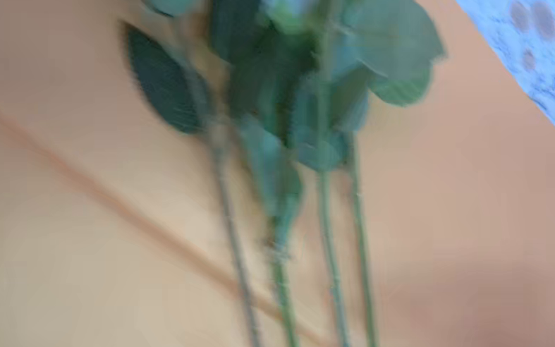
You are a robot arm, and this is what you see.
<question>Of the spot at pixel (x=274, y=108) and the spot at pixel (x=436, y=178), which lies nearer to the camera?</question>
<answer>the spot at pixel (x=274, y=108)</answer>
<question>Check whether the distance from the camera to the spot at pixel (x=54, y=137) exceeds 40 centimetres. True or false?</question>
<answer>false</answer>
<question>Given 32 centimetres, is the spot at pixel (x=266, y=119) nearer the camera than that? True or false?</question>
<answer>true</answer>
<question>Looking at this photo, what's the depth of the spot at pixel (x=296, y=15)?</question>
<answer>approximately 24.7 centimetres</answer>
